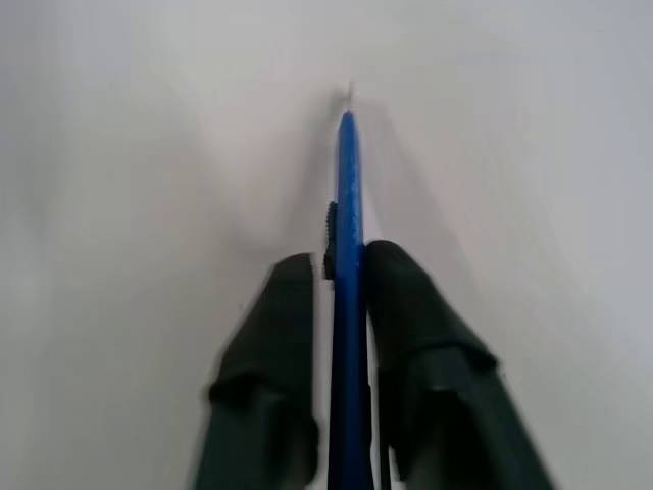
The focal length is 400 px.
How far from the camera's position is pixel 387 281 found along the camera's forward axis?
0.08m

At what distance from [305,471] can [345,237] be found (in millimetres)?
49

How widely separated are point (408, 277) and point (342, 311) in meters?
0.02

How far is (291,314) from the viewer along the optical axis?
0.07 metres

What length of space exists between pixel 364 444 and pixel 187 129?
0.11 meters

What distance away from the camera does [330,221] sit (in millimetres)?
104

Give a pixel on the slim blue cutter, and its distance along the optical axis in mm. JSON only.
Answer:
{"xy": [348, 246], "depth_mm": 91}

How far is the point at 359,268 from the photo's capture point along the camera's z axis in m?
0.09

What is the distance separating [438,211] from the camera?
13.6cm

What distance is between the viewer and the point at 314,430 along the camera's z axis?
0.06 meters

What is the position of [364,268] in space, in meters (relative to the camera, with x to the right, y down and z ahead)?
(0.010, 0.006, 0.089)

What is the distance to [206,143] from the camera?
131mm

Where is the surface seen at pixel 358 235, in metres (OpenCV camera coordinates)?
(0.010, -0.001, 0.095)

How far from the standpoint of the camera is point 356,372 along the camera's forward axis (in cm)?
7.3

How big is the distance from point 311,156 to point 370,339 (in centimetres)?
7.4
